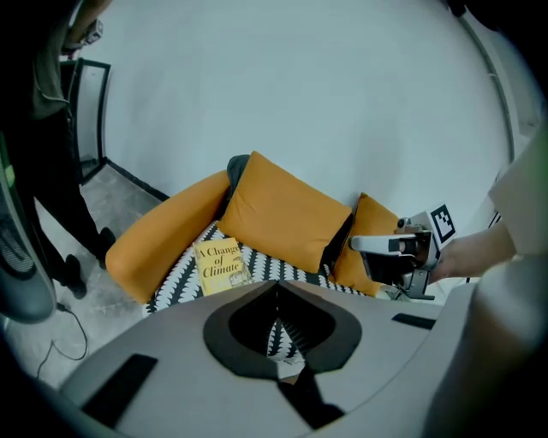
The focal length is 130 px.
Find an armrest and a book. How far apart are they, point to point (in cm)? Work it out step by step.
Armrest: at (163, 239), depth ≈ 28.1 cm
Book: at (222, 267), depth ≈ 39.1 cm
Difference in the image plane ≈ 16.3 cm
Depth difference = 39.1 − 28.1 = 11.0 cm
Distance = √(difference in the image plane² + depth difference²) = √(16.3² + 11.0²) = 19.7 cm
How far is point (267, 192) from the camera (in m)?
0.513
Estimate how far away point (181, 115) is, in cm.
59.0
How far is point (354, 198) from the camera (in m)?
0.692
